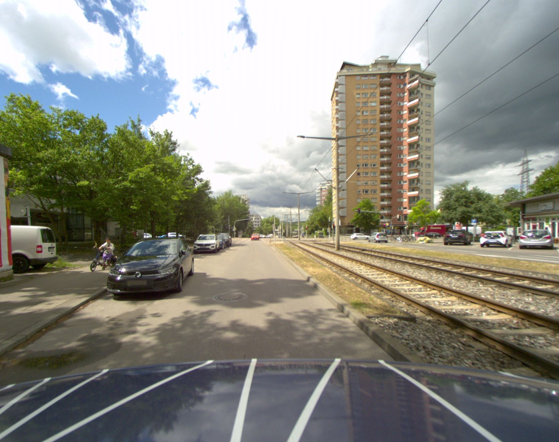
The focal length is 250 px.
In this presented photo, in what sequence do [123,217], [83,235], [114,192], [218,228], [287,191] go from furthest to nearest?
[218,228]
[287,191]
[83,235]
[123,217]
[114,192]

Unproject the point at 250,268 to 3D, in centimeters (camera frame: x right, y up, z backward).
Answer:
(-138, -221, -1124)

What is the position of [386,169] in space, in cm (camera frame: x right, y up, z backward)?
(3358, 1606, -8418)

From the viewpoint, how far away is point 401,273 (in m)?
10.1

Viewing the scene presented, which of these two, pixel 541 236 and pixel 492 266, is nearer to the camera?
pixel 492 266

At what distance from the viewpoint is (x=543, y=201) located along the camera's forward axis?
36.9 m

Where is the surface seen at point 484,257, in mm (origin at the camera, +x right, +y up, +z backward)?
(10724, -1974, -14156)

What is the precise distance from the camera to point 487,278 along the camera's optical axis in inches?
373

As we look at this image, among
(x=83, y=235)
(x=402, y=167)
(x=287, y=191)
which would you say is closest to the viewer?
(x=83, y=235)

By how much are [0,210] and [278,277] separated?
29.2 feet

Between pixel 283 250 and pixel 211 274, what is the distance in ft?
33.1

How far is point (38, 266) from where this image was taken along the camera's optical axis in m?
8.62

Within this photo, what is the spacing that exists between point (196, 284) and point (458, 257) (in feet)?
45.9

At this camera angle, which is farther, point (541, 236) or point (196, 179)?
point (196, 179)

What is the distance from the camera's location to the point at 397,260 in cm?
1369

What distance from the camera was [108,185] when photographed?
1388 centimetres

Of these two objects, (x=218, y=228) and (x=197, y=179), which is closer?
(x=197, y=179)

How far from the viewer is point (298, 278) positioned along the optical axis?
8436 millimetres

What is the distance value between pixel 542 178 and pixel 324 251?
178ft

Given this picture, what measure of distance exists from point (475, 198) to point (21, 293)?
49030mm

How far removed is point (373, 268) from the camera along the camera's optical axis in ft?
36.9

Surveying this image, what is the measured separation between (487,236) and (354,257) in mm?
16984

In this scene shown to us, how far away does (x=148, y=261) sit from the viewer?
6177 millimetres
